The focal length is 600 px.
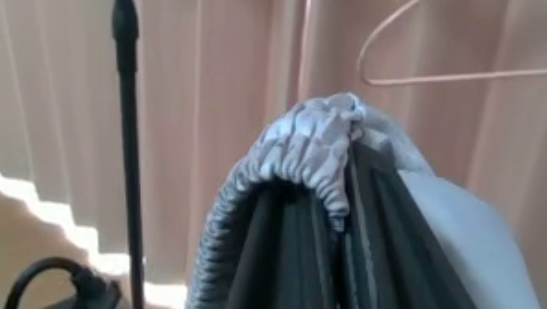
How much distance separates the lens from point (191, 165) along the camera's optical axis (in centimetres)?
117.7

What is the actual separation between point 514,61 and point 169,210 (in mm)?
776

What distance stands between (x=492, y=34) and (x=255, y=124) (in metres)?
0.441

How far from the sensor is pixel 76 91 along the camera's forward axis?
132.3cm

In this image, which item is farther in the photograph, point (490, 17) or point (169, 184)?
point (169, 184)

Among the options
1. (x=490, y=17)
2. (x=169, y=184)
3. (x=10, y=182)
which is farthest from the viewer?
(x=10, y=182)

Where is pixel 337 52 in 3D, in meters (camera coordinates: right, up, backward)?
(0.098, 0.153, -0.904)

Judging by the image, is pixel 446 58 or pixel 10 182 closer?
pixel 446 58

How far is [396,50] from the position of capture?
831mm

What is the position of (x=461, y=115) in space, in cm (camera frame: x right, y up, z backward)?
(26.0, 5.3, -81.9)

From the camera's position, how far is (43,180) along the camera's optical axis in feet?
5.162

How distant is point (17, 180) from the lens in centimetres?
166.2

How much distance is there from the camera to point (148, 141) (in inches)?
47.76

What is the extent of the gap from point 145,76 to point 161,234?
1.195 feet

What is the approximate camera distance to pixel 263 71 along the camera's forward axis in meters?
0.965

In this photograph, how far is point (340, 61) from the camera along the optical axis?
2.981ft

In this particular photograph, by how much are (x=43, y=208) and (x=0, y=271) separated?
7.75 inches

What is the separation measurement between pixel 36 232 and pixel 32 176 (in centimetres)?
18.9

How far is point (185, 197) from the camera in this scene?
121.8cm

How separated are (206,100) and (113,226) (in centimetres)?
53.1

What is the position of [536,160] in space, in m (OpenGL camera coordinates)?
(0.347, -0.007, -0.771)

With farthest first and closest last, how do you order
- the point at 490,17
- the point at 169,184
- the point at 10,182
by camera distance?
the point at 10,182 > the point at 169,184 > the point at 490,17
